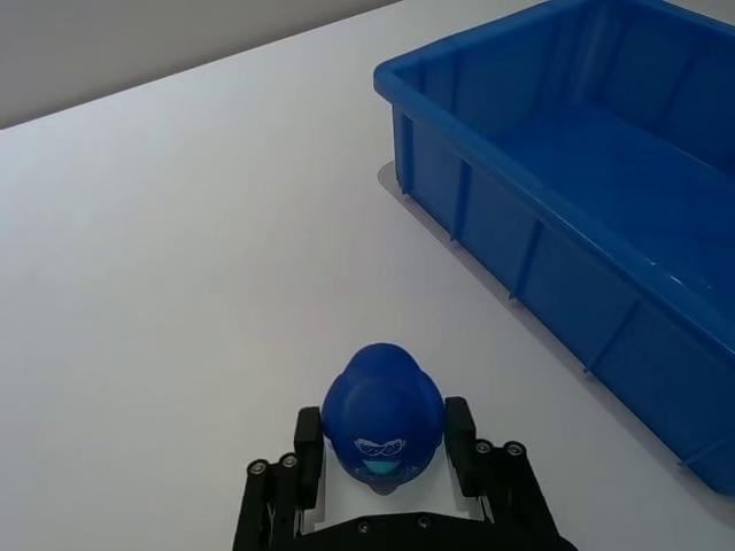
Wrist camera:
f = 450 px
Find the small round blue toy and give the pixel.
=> <384, 409>
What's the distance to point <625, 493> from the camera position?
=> around 16.7 cm
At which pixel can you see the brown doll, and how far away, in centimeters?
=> I don't see any brown doll in this image.
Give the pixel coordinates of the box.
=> <540, 246>
